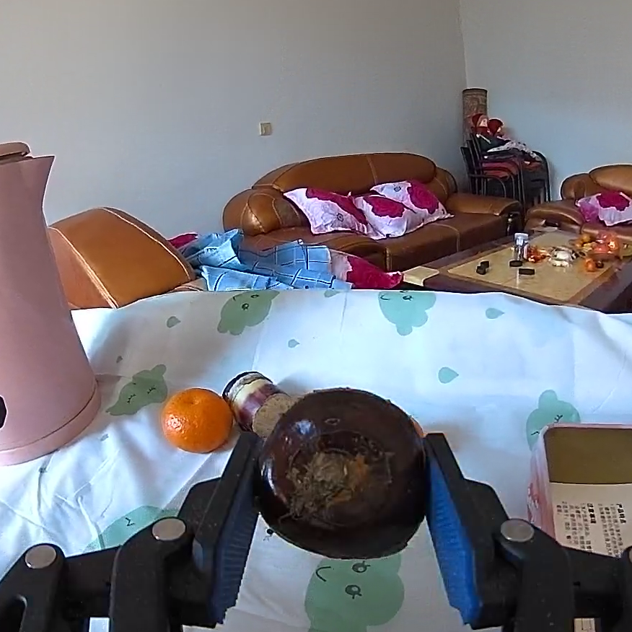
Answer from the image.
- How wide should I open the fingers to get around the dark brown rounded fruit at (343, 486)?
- 39 mm
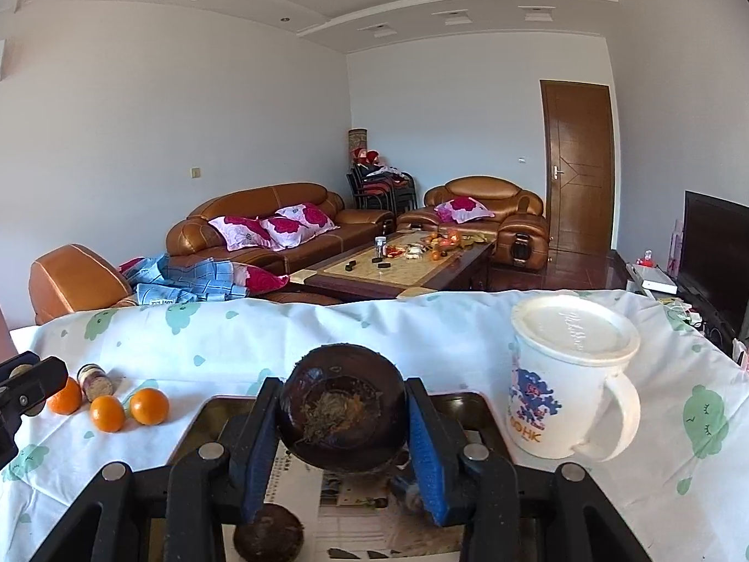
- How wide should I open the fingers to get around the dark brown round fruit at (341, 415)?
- 40 mm
